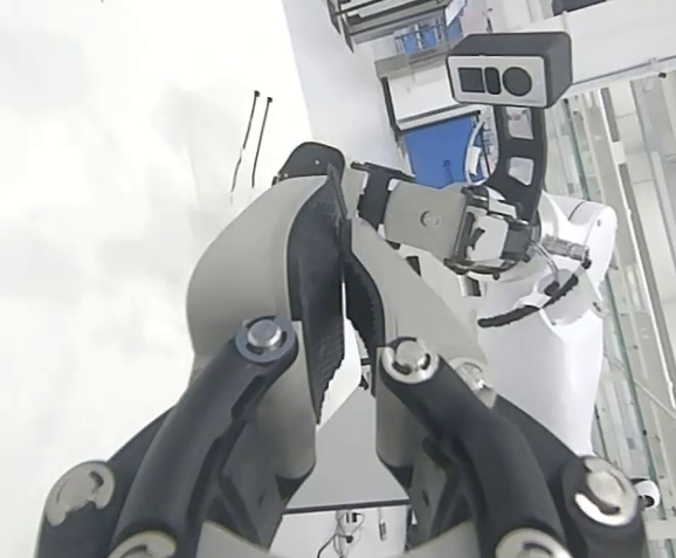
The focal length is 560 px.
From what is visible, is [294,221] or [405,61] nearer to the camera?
[294,221]

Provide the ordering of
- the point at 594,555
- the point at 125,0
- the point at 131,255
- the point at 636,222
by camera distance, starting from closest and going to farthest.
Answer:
the point at 594,555, the point at 131,255, the point at 125,0, the point at 636,222

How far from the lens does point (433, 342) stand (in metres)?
0.097

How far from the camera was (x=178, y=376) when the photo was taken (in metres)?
0.348

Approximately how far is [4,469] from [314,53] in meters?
2.933

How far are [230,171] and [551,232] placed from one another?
280 mm

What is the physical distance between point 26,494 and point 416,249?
22.3cm

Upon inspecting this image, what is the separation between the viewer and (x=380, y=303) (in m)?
0.103

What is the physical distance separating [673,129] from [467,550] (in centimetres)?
493.2

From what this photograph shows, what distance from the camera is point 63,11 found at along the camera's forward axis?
0.293 m

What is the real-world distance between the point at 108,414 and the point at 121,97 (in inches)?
7.79

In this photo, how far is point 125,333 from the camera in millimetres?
307

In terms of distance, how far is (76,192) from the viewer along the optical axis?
286 mm

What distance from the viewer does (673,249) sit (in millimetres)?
4396

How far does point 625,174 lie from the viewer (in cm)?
448.3

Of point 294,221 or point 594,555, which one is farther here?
point 294,221

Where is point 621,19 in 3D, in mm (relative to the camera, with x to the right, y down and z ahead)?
(1695, -1555, 2973)

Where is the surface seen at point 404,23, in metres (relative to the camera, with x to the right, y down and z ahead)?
(0.474, -1.819, 3.552)

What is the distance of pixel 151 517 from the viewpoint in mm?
67

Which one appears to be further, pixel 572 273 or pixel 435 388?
pixel 572 273

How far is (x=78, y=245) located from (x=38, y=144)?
0.183ft

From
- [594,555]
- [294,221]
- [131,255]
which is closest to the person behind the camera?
[594,555]

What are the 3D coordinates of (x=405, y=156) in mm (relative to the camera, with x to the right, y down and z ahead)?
(571, -1045, 4335)
